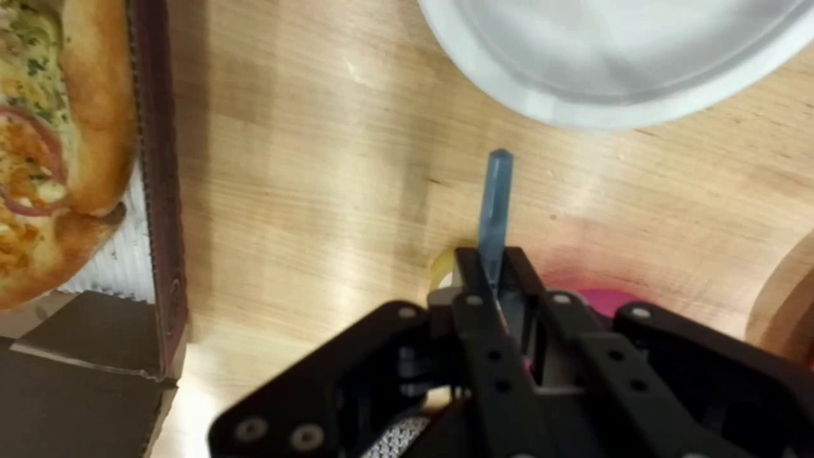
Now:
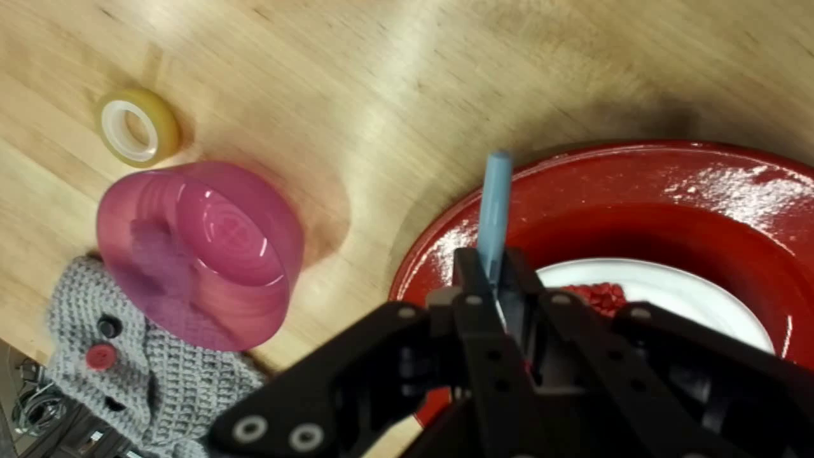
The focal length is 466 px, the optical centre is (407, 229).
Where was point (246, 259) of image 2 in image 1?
hidden
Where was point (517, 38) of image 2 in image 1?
out of view
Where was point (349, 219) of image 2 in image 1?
[722, 300]
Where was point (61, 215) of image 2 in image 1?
hidden
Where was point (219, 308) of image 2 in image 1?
hidden
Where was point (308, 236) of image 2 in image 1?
hidden
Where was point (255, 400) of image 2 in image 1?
on the gripper
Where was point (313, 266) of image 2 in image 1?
hidden
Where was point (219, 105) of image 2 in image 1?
[568, 233]
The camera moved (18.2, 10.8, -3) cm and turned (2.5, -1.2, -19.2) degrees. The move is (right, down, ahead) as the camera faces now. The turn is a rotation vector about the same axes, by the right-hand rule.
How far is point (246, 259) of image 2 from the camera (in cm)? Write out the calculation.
Same point in image 1: hidden, so can't triangulate
Depth by eye ≈ 30.3 cm
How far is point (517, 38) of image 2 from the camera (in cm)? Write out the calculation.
Same point in image 1: out of view, so can't triangulate
Depth by eye ≈ 20.4 cm
